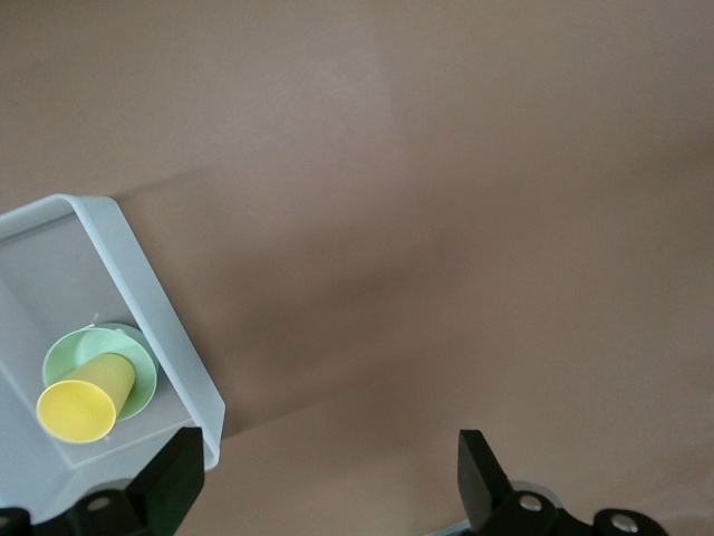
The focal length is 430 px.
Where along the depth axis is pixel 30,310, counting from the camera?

51.2 cm

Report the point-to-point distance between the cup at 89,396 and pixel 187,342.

11.8 cm

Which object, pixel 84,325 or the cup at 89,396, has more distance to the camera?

pixel 84,325

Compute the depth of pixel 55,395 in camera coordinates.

44.6 cm

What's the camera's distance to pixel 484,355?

59.9 cm

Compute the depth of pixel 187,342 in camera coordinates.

53.4 cm

